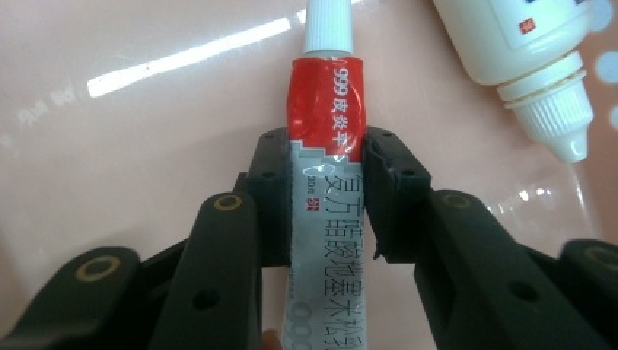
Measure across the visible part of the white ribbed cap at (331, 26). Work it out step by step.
True size: about 1.3 cm
Edges: (306, 26), (351, 26)
Size in pixels = 351 - 306 = 45 px
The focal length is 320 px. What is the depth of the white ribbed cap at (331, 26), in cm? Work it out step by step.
Distance from the camera = focal length * true size / size in pixels = 320 * 1.3 / 45 = 9.2 cm
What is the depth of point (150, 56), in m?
0.104
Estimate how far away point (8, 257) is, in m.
0.106
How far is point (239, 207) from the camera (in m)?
0.076
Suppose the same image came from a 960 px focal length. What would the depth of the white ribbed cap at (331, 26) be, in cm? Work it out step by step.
Distance from the camera = focal length * true size / size in pixels = 960 * 1.3 / 45 = 27.7 cm
